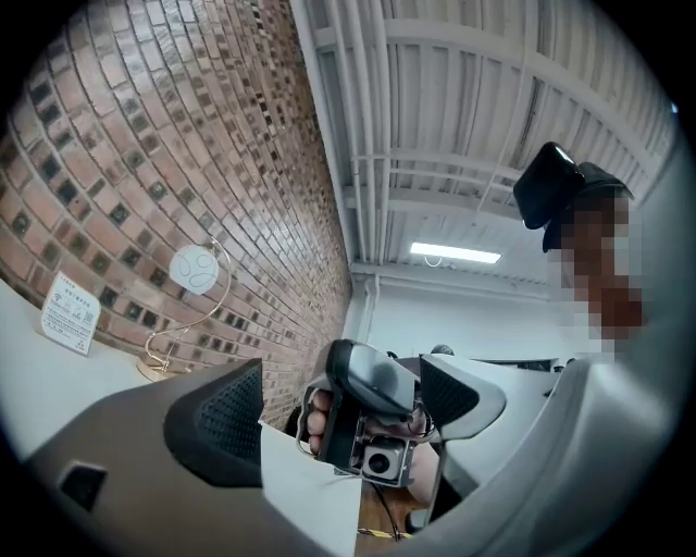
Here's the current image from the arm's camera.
[request] Is the camera more than 200 centimetres away from the point at (452,294)? Format: JSON
[reply] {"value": true}
[request] The point at (253,300) or the point at (359,281): which one is farther away from the camera? Format: JSON
[reply] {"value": "point at (359,281)"}
[request] Find the distance between the point at (269,198) and the camera. Give it in centimetres. Format: JSON
[reply] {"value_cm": 74}
